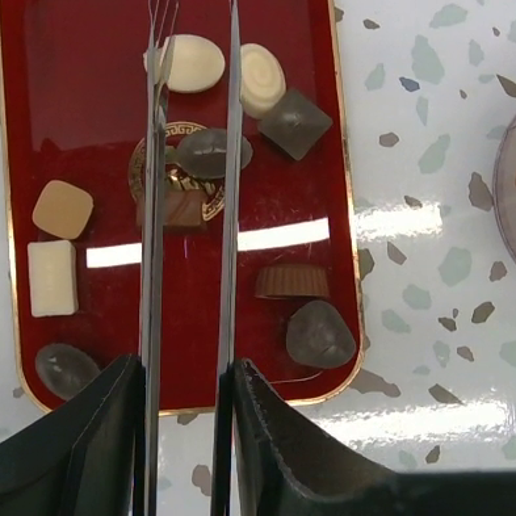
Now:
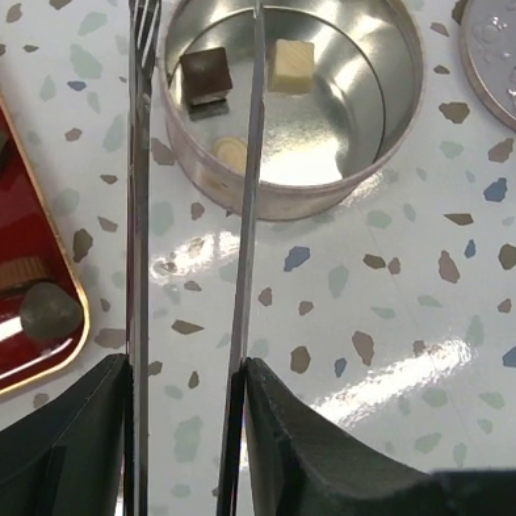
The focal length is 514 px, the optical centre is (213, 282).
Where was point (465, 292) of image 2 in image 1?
out of view
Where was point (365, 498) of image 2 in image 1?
on the gripper
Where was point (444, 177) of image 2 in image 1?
out of view
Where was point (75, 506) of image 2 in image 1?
on the gripper
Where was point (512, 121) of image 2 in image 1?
out of view
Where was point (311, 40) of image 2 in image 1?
out of view
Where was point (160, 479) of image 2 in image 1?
out of view
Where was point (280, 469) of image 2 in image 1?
on the gripper
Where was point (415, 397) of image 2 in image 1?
out of view
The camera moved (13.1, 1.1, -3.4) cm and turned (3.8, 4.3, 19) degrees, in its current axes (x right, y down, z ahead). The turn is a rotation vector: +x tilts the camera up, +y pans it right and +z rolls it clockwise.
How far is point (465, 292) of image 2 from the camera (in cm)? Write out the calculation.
Same point in image 1: out of view, so can't triangulate
Depth ≈ 31.1 cm
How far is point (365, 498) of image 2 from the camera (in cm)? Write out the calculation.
Same point in image 1: it moves with the camera, so can't triangulate
Depth ≈ 4.2 cm
